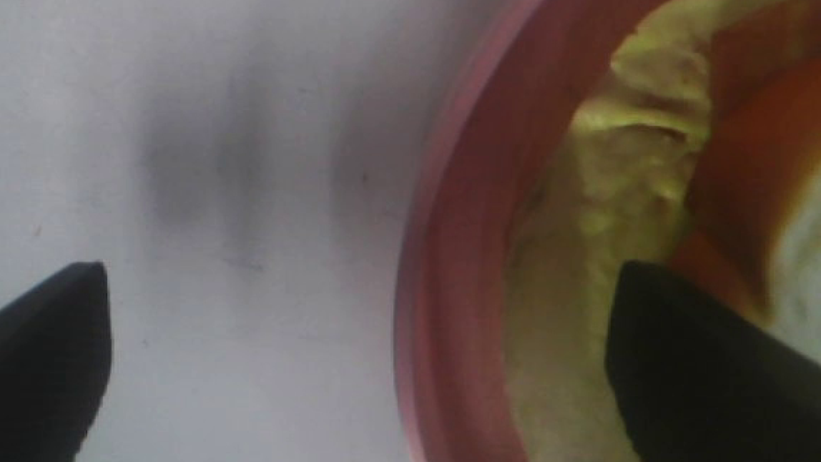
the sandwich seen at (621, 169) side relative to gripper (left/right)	Right
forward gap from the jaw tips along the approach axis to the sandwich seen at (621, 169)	23 mm
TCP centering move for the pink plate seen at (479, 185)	Right: 24 mm; up: 10 mm
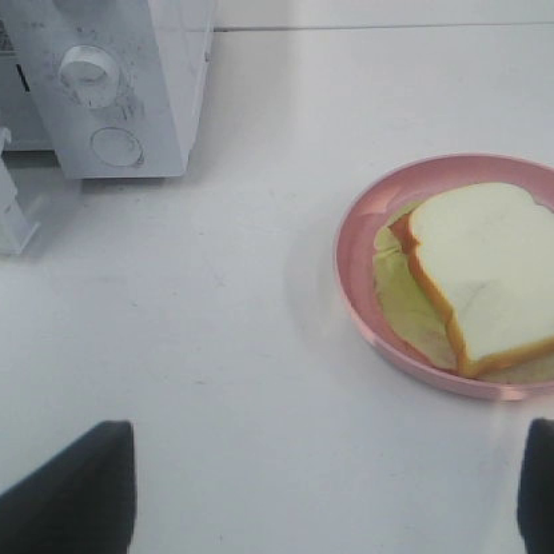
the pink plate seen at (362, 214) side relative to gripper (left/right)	Right
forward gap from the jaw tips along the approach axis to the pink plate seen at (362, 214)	372 mm
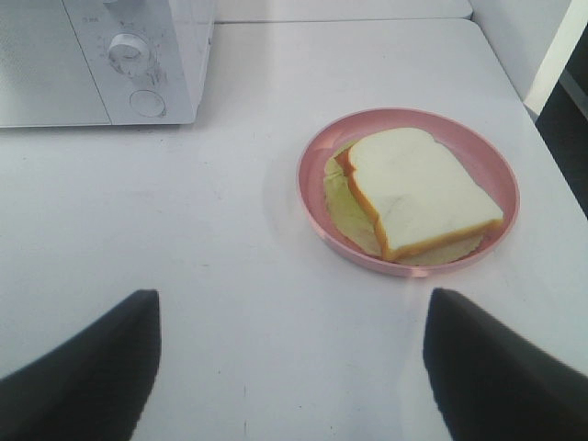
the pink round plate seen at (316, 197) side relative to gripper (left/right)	Right
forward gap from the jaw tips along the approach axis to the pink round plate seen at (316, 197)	322 mm
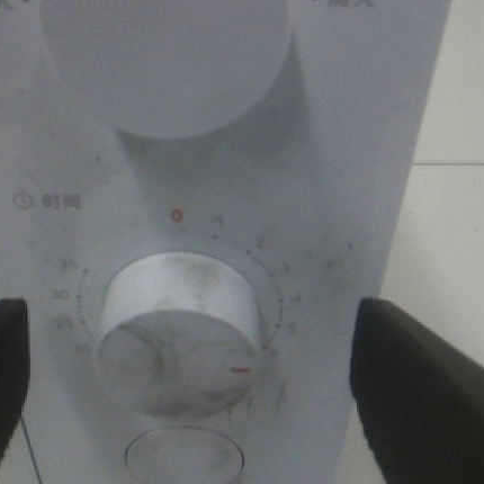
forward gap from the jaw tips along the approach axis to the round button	27 mm
